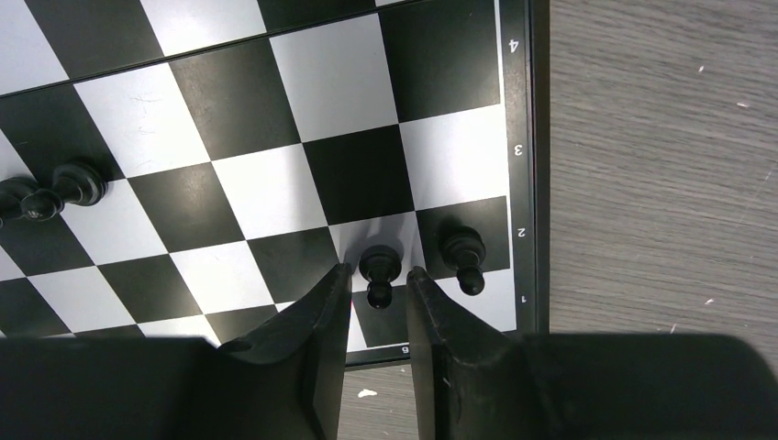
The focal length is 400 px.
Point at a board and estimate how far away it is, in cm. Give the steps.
Pixel: (295, 130)
Opposite edges: (39, 183), (547, 183)
Size in the image = 547 - 39 = 508 px
Actual size ≈ 17.5 cm
Distance from the camera = focal length * actual size / size in the image = 400 * 17.5 / 508 = 13.8 cm
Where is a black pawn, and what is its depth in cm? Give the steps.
Pixel: (379, 261)
Opposite edges: (363, 276), (396, 276)
Size in the image = 396 - 363 = 33 px
Actual size ≈ 1.2 cm
Distance from the camera = focal length * actual size / size in the image = 400 * 1.2 / 33 = 14.5 cm
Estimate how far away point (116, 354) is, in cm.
3.3
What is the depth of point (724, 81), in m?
0.13
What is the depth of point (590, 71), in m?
0.13
